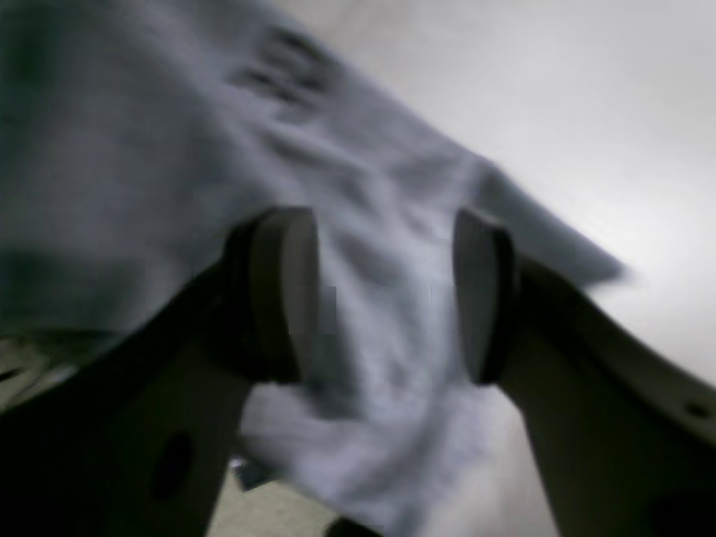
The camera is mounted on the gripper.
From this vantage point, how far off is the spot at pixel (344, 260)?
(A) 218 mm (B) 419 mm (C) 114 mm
(A) 218 mm
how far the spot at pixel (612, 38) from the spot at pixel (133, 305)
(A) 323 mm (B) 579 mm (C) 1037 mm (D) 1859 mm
(A) 323 mm
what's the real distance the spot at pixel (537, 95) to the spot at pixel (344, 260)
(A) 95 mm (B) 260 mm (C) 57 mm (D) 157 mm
(D) 157 mm
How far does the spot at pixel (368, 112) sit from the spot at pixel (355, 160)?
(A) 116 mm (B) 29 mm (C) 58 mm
(B) 29 mm
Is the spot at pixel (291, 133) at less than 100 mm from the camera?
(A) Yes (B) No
(B) No
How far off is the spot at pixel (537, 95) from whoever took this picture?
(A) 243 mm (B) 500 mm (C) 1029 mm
(A) 243 mm
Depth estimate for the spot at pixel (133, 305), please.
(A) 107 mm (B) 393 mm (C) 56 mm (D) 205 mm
(D) 205 mm
